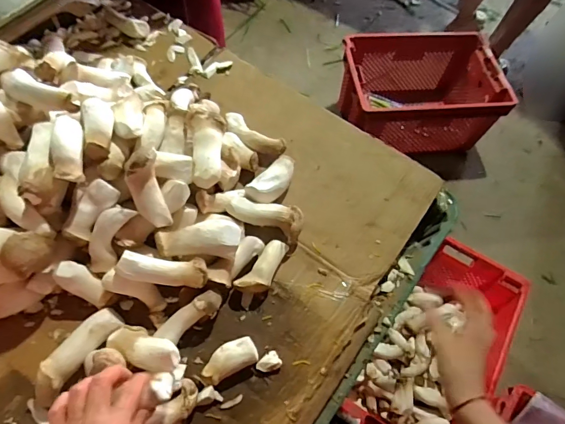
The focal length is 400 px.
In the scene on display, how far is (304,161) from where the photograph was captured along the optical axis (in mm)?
678

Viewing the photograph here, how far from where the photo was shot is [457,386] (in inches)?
18.05

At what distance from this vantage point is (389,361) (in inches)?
47.57

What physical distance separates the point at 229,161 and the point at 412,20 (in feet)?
6.595

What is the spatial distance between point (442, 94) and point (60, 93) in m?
1.681

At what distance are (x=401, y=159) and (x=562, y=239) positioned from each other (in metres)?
1.187

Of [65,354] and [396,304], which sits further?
[396,304]

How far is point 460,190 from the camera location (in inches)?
70.18

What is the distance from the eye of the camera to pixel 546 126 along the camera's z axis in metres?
1.829

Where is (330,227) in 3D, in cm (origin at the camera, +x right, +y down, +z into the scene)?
(7.6, 2.4, 62.9)

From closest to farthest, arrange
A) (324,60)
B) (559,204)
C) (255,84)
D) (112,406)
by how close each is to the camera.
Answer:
(112,406) < (255,84) < (559,204) < (324,60)

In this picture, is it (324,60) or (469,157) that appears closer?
(469,157)

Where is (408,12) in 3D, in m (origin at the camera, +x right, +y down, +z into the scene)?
(0.699, -1.101, 2.199)

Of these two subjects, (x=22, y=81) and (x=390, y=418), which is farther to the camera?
(x=390, y=418)

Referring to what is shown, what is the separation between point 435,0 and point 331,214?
2.109m

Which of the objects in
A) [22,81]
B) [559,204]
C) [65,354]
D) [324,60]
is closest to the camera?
[65,354]

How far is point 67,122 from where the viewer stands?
0.516 metres

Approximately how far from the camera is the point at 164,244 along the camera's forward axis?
0.525m

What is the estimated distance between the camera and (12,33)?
2.293 ft

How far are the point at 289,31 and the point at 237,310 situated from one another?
185.6 cm

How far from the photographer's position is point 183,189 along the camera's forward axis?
538 millimetres

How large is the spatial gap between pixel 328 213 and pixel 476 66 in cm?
137.0

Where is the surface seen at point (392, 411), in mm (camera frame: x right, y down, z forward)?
(307, 557, 1113)
